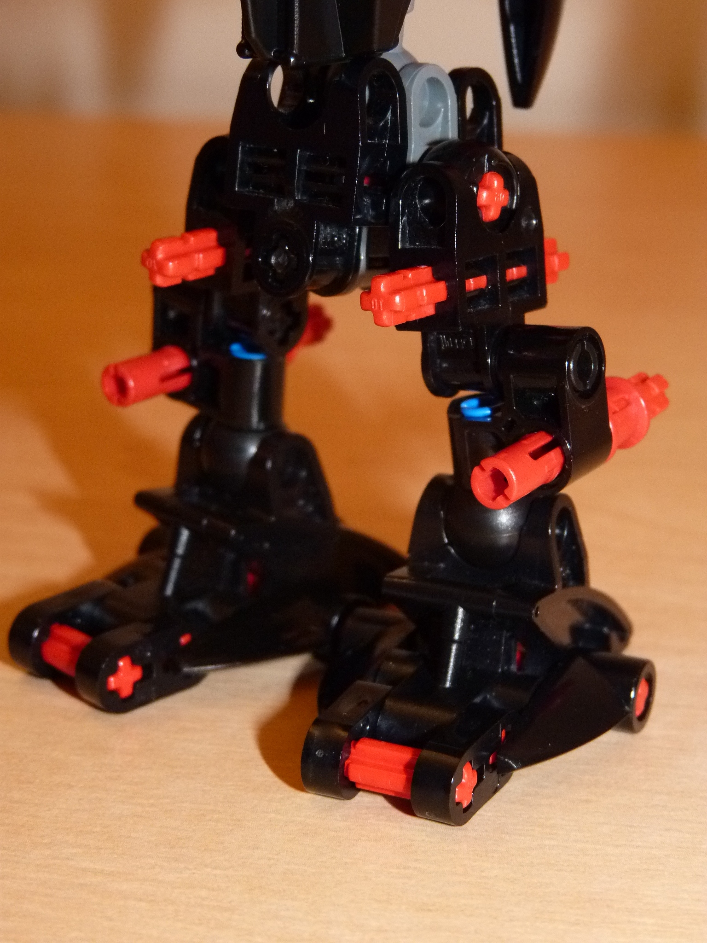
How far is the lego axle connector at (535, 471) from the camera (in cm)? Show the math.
Endpoints: (479, 502), (665, 379)
Real size ≈ 2.2 cm
Size in the image = √((665 - 479)² + (502 - 379)²) = 223 px
Focal length ≈ 2120 px
Depth = focal length · real size / size in the image = 2120 · 2.2 / 223 = 20.9 cm
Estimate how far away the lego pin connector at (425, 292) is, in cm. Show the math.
Endpoints: (360, 306), (568, 254)
Real size ≈ 2.1 cm
Size in the image = √((568 - 360)² + (306 - 254)²) = 214 px
Depth = focal length · real size / size in the image = 2120 · 2.1 / 214 = 20.8 cm
